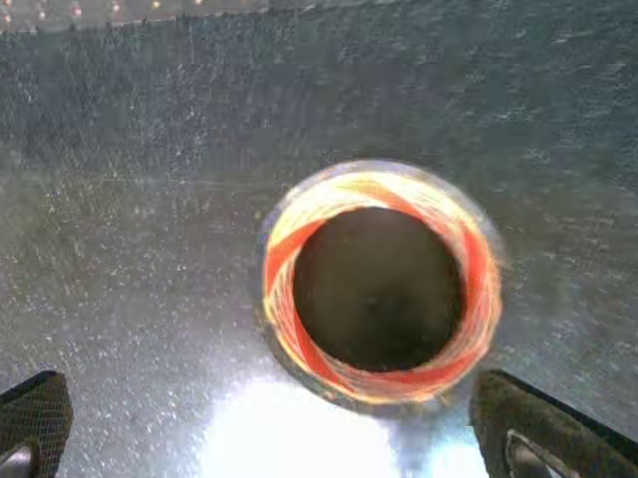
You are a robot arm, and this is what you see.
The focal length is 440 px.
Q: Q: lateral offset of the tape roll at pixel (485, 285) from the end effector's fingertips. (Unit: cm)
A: right: 7.2
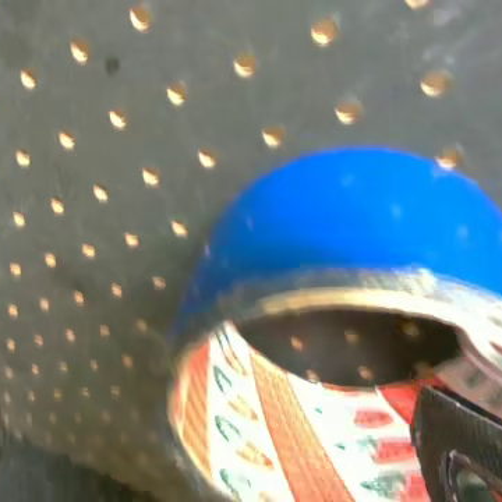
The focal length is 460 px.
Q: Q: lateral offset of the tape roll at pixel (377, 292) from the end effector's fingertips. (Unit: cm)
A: right: 3.0
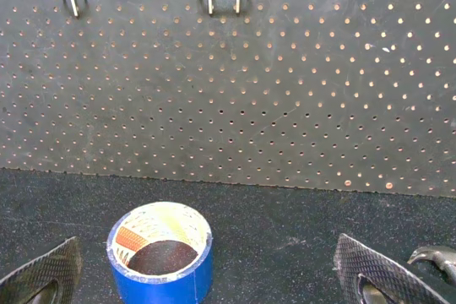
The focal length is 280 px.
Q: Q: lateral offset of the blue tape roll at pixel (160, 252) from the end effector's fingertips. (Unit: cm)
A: left: 5.1
